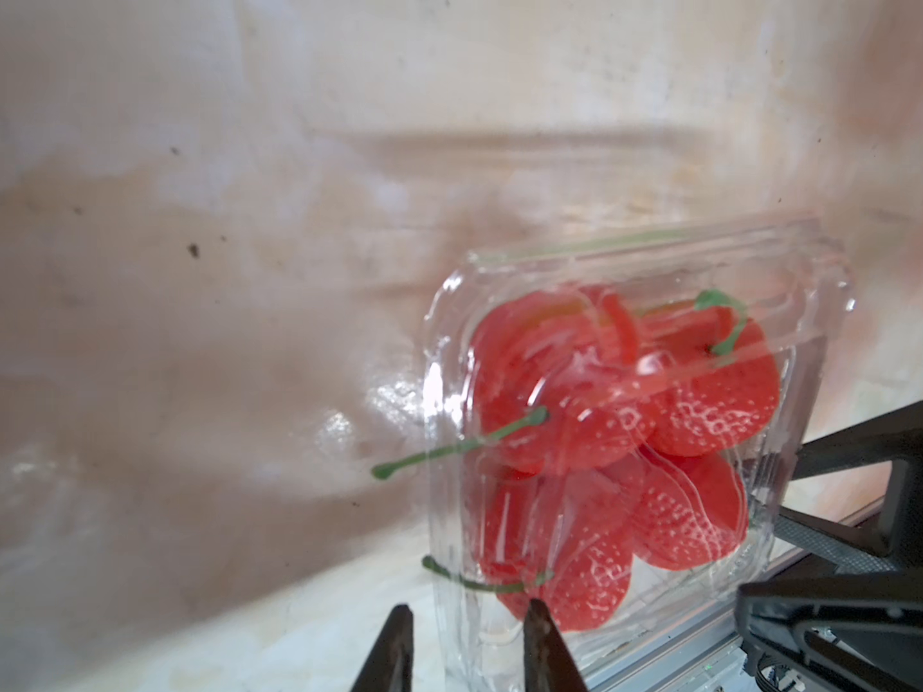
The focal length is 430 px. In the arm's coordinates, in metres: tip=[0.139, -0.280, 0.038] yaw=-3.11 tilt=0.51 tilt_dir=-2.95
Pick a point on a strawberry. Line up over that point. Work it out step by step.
Strawberry: pixel (688, 516)
Going straight down, the gripper lands at: (416, 547)
Error right in the picture: about 0.057 m
Error up in the picture: about 0.012 m
Picture right, in the arm's axes = (cos(yaw), sin(yaw)) = (cos(-3.11), sin(-3.11)) = (-1.000, -0.032)
Picture up, in the arm's axes = (-sin(yaw), cos(yaw)) = (0.032, -1.000)
Move = error right * picture right + error up * picture up = 0.057 * (-1.000, -0.032) + 0.012 * (0.032, -1.000) = (-0.057, -0.014) m
Goal = tip + move = (0.139, -0.280) + (-0.057, -0.014) = (0.082, -0.294) m
Distance to move = sqrt((-0.057)^2 + (-0.014)^2) = 0.059 m
Lined up before moving (within 0.02 m)? 0.059 >= 0.02, so no
